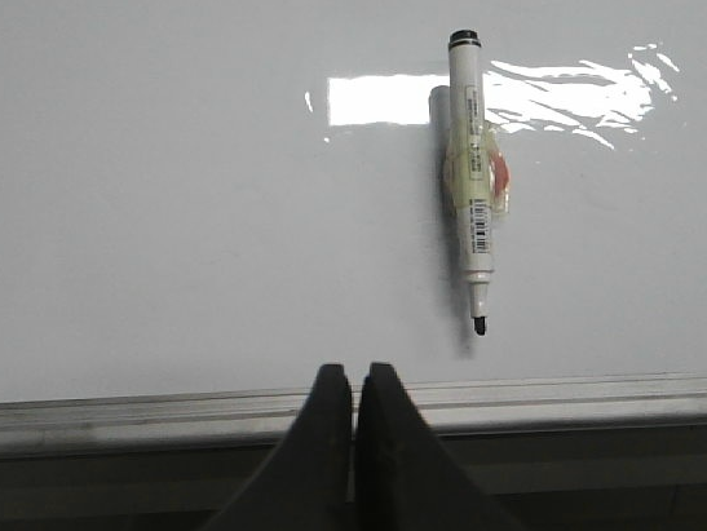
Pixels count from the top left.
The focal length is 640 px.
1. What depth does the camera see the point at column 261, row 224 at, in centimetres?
30
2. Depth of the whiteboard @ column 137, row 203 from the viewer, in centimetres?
29
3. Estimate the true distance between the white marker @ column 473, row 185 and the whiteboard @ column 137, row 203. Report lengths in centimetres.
15
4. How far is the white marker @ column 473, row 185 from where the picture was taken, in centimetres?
28
